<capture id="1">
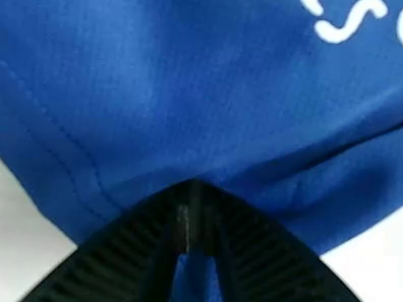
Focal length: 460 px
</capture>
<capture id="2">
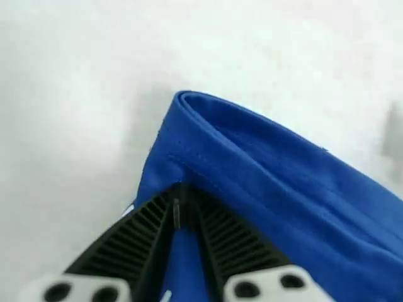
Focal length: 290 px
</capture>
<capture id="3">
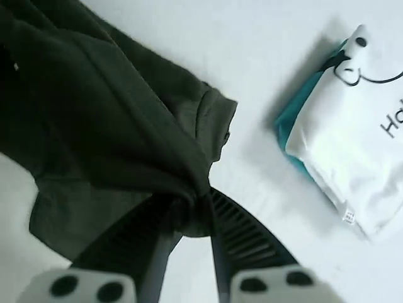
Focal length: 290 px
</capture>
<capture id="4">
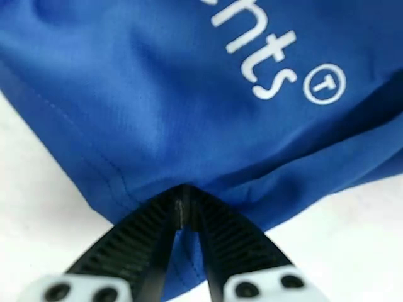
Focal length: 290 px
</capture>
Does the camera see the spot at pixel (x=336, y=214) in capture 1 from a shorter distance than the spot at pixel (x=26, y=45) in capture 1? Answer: No
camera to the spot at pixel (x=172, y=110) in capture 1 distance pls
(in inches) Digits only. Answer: 4.4
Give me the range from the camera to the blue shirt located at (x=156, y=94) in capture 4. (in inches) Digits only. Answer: 4.0
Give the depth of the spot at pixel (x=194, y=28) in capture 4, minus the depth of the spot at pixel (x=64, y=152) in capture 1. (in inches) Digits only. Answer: -0.8
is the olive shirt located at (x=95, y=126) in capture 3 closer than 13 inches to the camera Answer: Yes
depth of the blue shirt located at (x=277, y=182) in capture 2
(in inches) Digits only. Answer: 4.9
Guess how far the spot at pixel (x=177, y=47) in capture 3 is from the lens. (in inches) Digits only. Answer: 10.2
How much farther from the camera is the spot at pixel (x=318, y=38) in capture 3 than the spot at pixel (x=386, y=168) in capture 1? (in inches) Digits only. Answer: 6.8
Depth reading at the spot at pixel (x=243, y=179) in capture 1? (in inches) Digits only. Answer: 4.9
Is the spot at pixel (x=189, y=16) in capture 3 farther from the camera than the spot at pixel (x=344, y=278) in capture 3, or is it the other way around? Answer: spot at pixel (x=344, y=278) in capture 3
